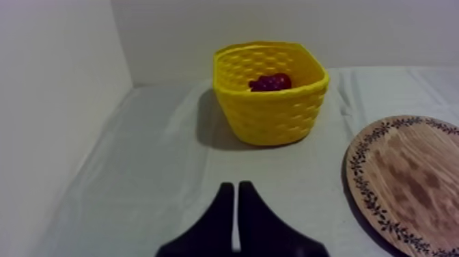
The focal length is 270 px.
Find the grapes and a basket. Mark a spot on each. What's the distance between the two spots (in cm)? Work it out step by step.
Grapes: pixel (270, 83), depth ≈ 52.1 cm
Basket: pixel (272, 116), depth ≈ 40.1 cm
Offset in the image plane ≈ 7.6 cm
Depth offset = 52.1 − 40.1 = 12.0 cm
Distance = √(offset in the image plane² + depth offset²) = √(7.6² + 12.0²) = 14.2 cm
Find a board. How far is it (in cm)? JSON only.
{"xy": [410, 178], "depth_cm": 33.3}
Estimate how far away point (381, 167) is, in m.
0.362
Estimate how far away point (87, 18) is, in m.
0.503
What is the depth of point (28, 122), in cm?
34.5
